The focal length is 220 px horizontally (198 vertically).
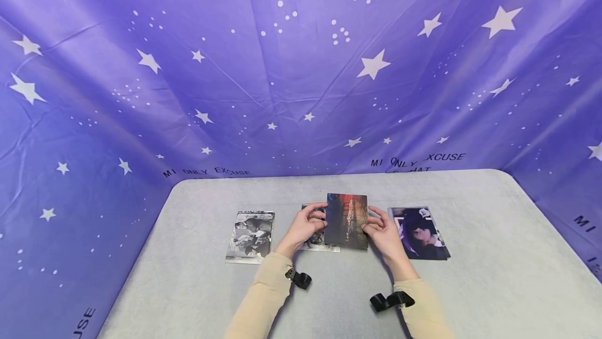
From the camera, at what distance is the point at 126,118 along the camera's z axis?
1.558 feet

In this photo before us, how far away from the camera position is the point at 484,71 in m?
0.407

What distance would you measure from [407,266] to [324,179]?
0.334m

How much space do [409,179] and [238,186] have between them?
1.697ft

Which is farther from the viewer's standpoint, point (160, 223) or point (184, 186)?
point (184, 186)

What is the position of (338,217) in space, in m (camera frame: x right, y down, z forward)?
(0.099, 0.130, 0.535)

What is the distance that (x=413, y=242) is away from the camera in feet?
1.682

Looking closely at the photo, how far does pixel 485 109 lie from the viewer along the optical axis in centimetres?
46.0

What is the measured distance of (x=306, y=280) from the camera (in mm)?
449

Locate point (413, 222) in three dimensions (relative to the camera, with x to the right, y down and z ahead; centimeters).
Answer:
(28.8, 14.6, 54.8)

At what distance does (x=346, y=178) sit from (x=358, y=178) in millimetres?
33

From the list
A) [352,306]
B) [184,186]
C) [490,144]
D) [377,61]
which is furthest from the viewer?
[184,186]

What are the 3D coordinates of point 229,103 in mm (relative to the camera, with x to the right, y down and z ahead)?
(-131, -139, 416)

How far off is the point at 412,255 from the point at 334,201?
8.56 inches

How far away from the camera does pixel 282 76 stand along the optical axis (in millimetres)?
365

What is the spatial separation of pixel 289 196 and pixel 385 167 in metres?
0.301

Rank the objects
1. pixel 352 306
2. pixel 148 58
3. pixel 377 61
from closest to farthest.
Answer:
pixel 377 61 → pixel 148 58 → pixel 352 306

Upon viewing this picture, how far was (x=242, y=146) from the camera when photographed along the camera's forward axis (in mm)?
530

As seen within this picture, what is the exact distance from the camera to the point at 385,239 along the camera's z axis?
1.459 ft

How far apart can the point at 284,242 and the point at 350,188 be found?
28.3 cm

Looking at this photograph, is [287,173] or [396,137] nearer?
[396,137]

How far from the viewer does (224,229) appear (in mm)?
582

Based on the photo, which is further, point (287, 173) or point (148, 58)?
point (287, 173)
